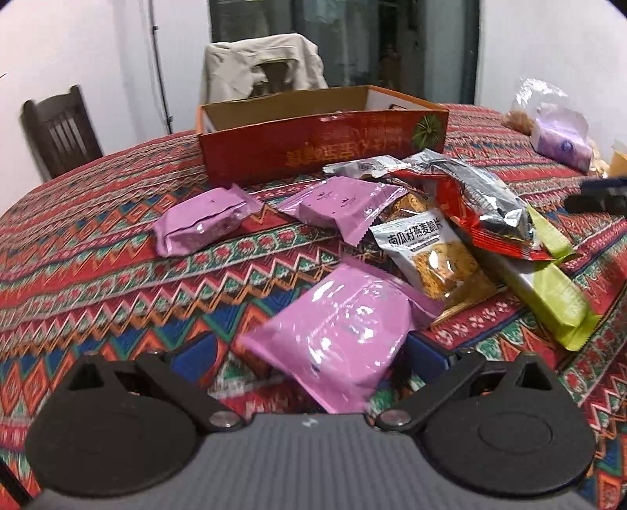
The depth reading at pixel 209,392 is 13.8 cm.
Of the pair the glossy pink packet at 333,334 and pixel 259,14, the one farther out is pixel 259,14.
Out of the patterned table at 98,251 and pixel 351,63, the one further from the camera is pixel 351,63.
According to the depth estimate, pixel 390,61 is 307.4 cm from the camera.
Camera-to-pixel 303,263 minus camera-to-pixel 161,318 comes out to 3.6 cm.
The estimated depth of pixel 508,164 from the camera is 36.6 cm.
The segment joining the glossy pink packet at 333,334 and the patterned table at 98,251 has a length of 25.2 cm.
